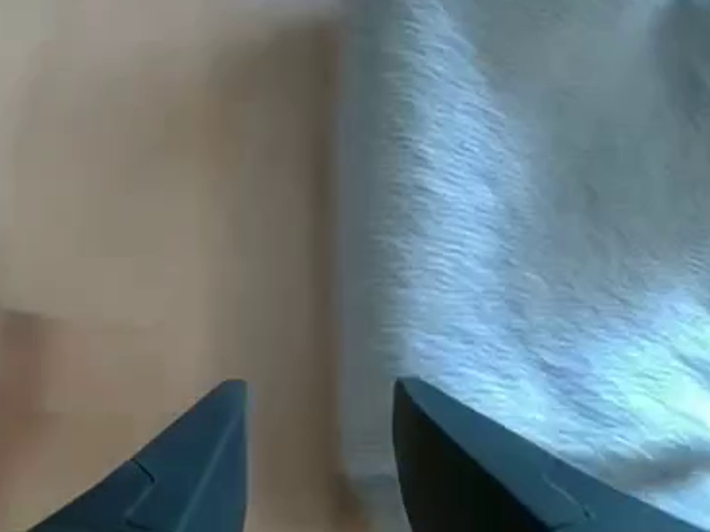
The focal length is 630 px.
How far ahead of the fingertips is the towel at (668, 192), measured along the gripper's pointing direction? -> Around 9.0 centimetres forward.
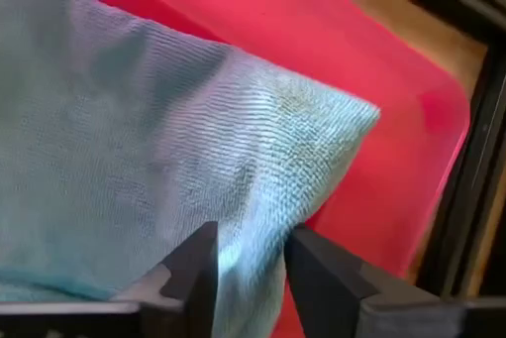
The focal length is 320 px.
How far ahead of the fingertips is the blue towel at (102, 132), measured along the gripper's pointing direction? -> Around 5.7 centimetres forward.
